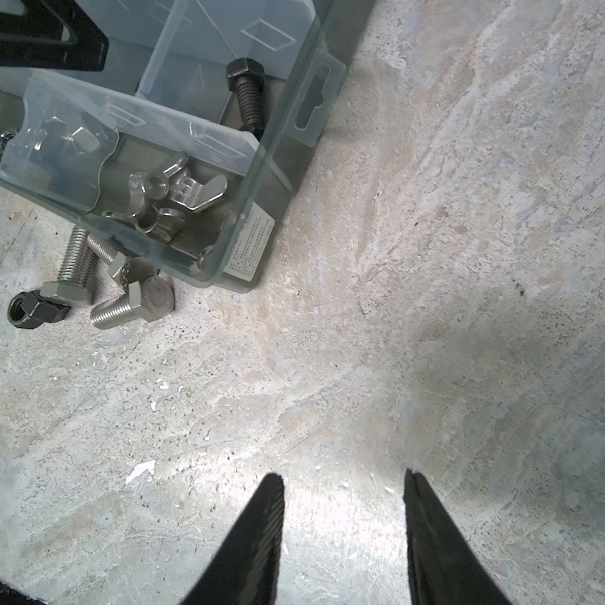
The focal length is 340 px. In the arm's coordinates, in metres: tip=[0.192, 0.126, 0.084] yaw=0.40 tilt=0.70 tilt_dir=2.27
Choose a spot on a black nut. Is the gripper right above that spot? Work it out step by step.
Black nut: pixel (28, 311)
Spot straight below the gripper: (373, 438)
Gap right in the image ≈ -0.215 m
Gap up in the image ≈ 0.066 m
Image right, in the arm's axes = (cos(yaw), sin(yaw)) = (cos(0.40), sin(0.40)) = (0.921, 0.389)
Image up, in the arm's axes = (-sin(yaw), cos(yaw)) = (-0.389, 0.921)
Move = gap right * image right + gap up * image up = -0.215 * (0.921, 0.389) + 0.066 * (-0.389, 0.921) = (-0.224, -0.023) m
Goal = tip + move = (0.192, 0.126) + (-0.224, -0.023) = (-0.032, 0.103) m
Length of the move = sqrt((-0.224)^2 + (-0.023)^2) = 0.225 m
Lined up (within 0.02 m)? 0.225 >= 0.02, so no
